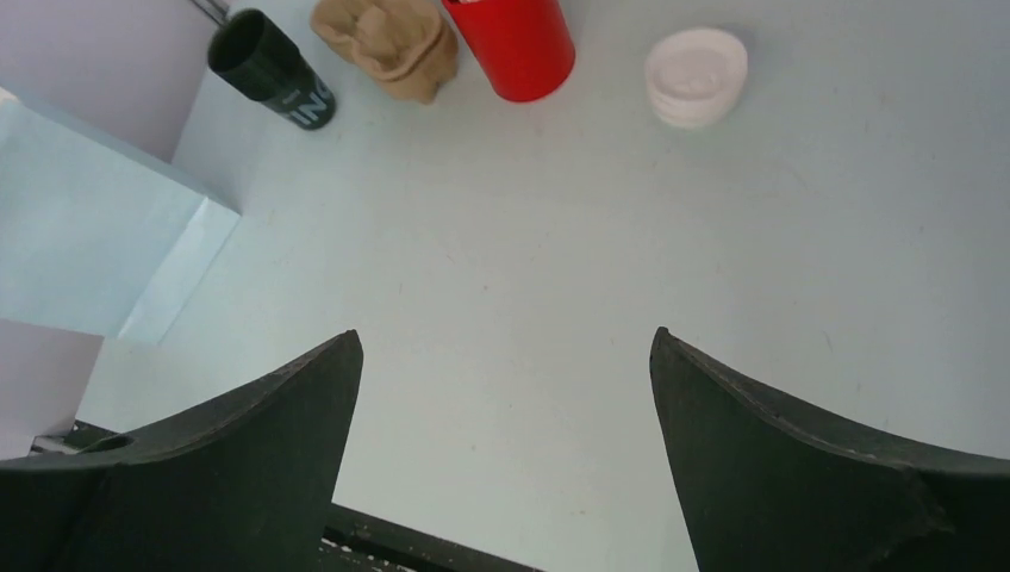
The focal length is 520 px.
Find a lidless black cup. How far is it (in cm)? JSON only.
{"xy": [254, 56], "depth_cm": 56.2}
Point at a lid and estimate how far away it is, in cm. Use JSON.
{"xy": [696, 64], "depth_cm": 49.8}
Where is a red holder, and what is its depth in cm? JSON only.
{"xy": [513, 30], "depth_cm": 49.5}
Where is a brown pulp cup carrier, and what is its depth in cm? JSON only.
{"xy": [391, 36], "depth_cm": 61.7}
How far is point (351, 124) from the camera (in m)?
0.68
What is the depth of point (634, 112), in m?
0.54
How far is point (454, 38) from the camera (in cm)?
59.1
